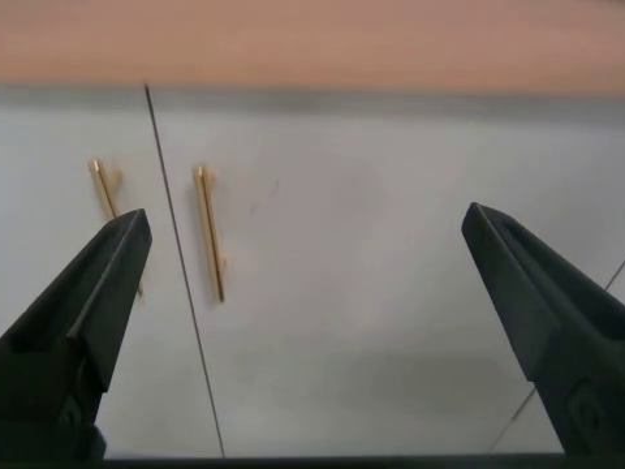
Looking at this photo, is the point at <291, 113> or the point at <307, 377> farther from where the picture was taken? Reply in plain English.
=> Depth comparison of the point at <291, 113> and the point at <307, 377>: the farther is the point at <307, 377>.
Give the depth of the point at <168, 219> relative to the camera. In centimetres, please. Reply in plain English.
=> The point at <168, 219> sits 37.4 centimetres from the camera.
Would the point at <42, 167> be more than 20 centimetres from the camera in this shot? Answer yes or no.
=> Yes.
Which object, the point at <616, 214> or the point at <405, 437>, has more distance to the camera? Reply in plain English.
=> Ranking the point at <616, 214> and the point at <405, 437> by depth, the farther comes out as the point at <405, 437>.
